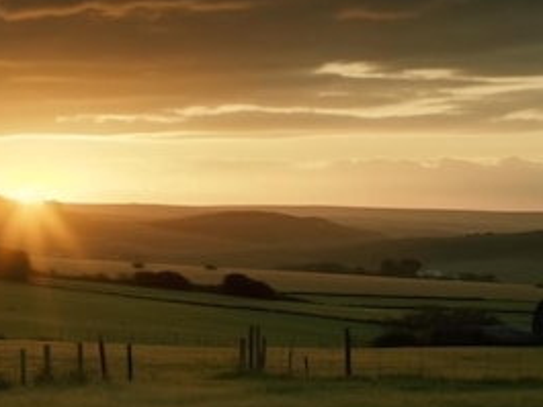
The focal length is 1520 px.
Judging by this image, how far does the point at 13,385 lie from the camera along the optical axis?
121ft

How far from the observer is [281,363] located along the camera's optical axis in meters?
56.4

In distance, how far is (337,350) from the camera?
68.5 m

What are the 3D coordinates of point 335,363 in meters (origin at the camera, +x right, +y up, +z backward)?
(2.27, -5.77, -55.40)

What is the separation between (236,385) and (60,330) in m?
41.1

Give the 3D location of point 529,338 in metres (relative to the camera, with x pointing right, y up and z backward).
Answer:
(13.43, -7.06, -81.07)

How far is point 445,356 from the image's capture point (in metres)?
65.4

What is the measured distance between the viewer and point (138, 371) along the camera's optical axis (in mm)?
46851

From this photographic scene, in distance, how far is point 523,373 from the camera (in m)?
53.1

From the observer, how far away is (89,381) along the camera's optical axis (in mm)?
38728

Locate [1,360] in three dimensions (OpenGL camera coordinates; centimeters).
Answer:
(-936, -548, -5220)

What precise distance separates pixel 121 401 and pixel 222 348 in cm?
3706

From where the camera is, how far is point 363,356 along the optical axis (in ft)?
206

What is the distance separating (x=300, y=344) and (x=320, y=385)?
120 feet

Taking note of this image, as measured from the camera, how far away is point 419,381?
1635 inches

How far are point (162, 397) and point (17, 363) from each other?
1895 centimetres
